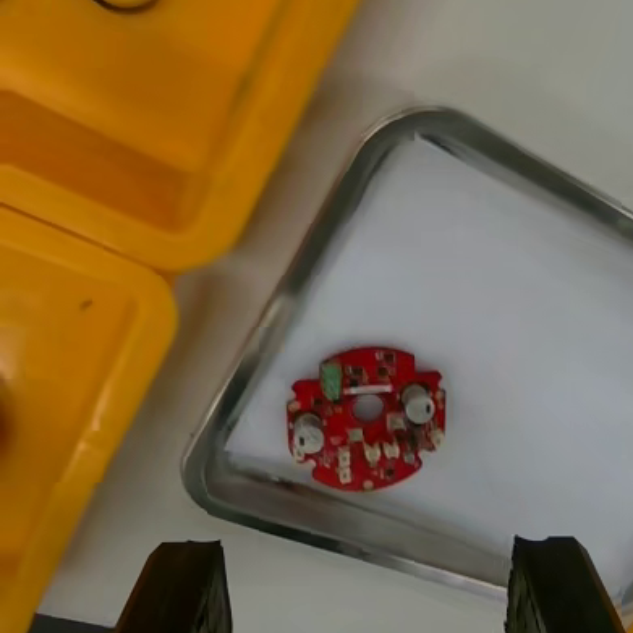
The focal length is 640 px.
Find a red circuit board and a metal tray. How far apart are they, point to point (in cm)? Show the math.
Red circuit board: at (360, 416), depth: about 36.7 cm
Metal tray: at (209, 471), depth: about 35.0 cm
Gap across the image: about 8.7 cm
Depth gap = 36.7 - 35.0 = 1.7 cm
Straight-line distance = sqrt(gap across the image^2 + depth gap^2) = sqrt(8.7^2 + 1.7^2) = 8.9 cm
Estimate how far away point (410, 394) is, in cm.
35.5
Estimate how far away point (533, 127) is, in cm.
32.3
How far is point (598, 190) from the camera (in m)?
0.343
